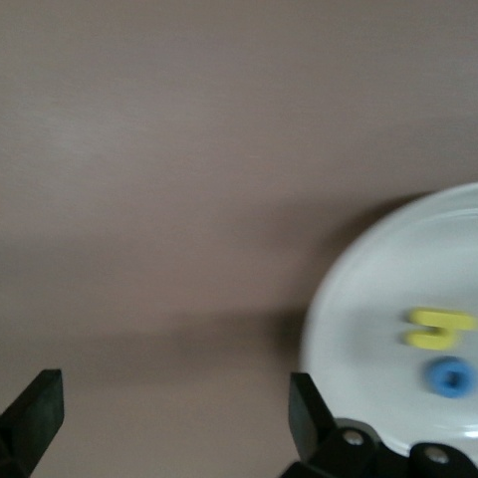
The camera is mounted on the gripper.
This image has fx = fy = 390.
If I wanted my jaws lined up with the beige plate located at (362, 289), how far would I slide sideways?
10.6 centimetres right.

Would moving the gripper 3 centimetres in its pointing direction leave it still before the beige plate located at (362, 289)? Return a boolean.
True

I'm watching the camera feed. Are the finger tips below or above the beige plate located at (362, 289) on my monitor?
Below.

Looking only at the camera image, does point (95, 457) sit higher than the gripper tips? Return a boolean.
False.

